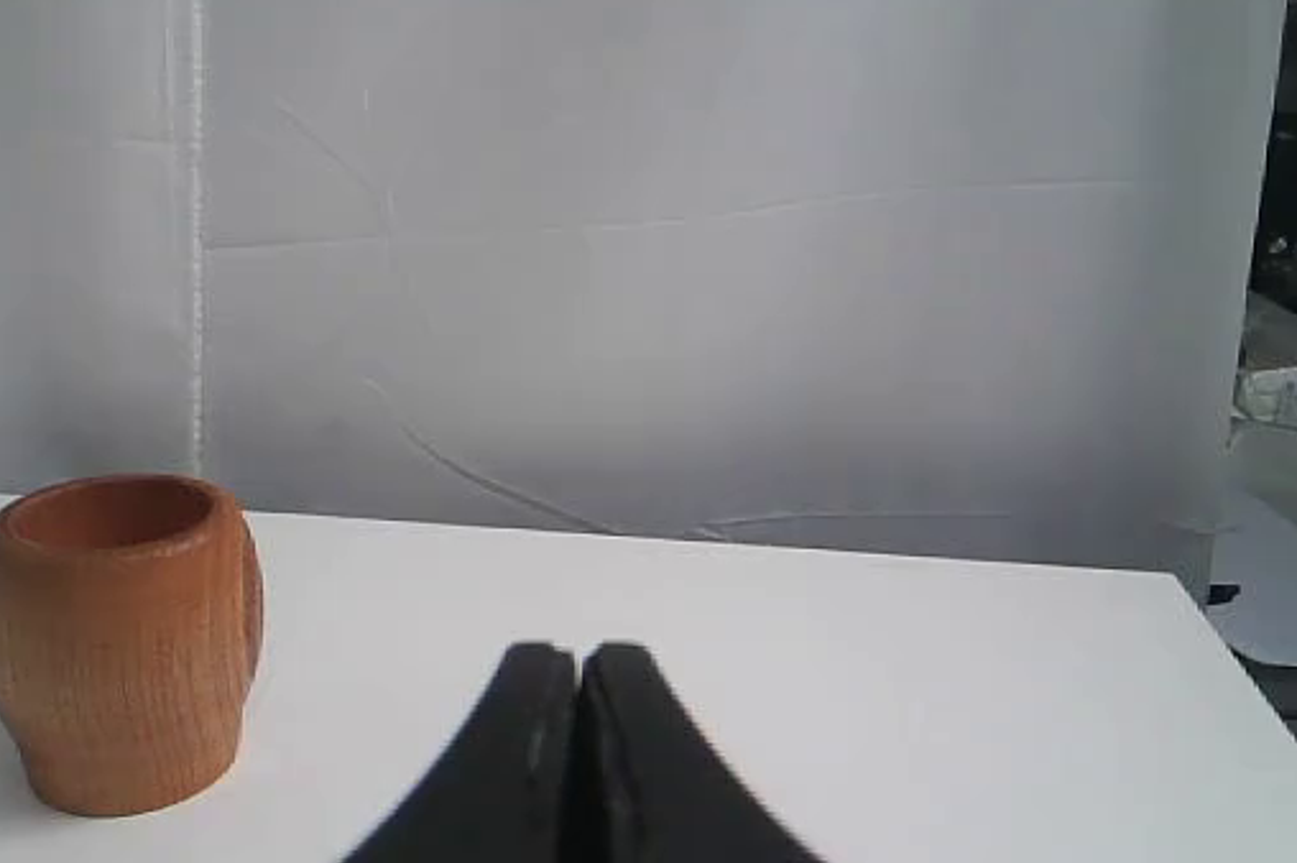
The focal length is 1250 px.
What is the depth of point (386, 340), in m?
0.829
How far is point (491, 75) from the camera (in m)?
0.762
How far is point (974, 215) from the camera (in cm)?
75.4
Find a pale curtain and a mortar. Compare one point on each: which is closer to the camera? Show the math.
Pale curtain: pixel (713, 192), depth: about 76.8 cm
Mortar: pixel (121, 639), depth: about 44.9 cm
Compare the depths: 44.9 < 76.8
Answer: mortar
